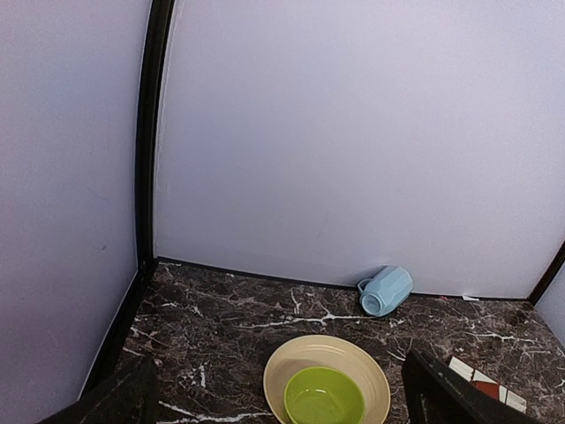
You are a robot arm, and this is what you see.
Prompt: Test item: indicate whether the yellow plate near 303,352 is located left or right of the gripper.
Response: right

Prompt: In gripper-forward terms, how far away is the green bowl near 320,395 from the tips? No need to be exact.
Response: 18 cm

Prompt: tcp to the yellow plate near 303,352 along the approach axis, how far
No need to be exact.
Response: 26 cm

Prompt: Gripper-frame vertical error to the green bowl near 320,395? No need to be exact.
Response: down: 31 cm

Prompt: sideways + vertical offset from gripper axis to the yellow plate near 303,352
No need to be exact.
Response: right: 4 cm, down: 31 cm

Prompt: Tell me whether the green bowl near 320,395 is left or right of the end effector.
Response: right

